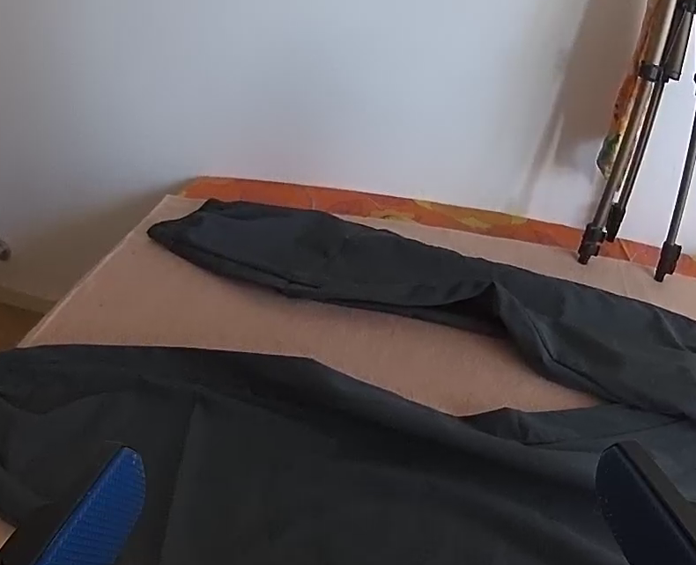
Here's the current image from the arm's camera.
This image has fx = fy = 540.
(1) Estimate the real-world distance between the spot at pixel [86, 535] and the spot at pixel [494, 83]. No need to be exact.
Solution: ~63 cm
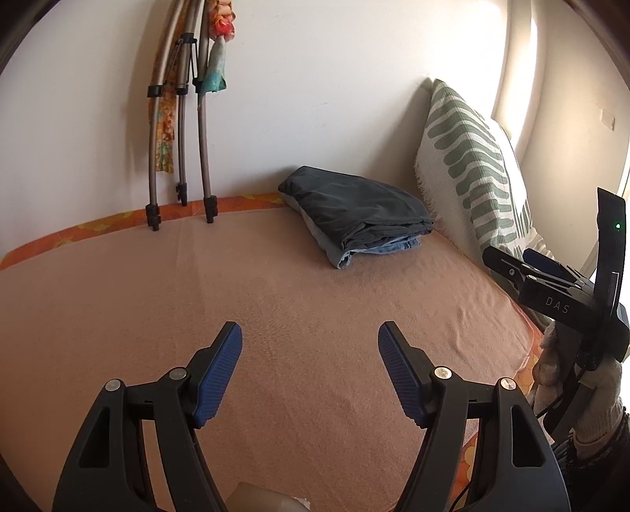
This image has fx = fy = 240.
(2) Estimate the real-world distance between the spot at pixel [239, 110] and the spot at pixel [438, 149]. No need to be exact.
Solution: ~49 cm
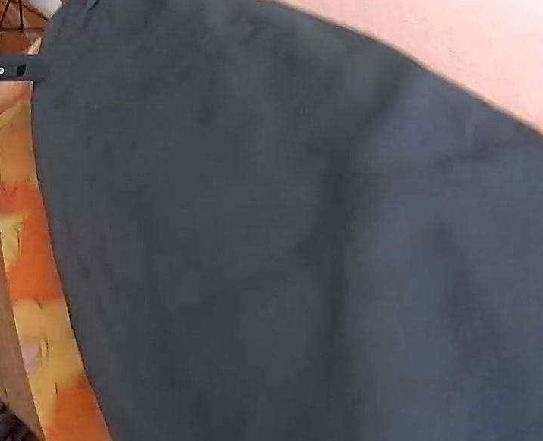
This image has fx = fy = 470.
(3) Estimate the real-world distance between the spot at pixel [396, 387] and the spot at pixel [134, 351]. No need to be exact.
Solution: ~10 cm
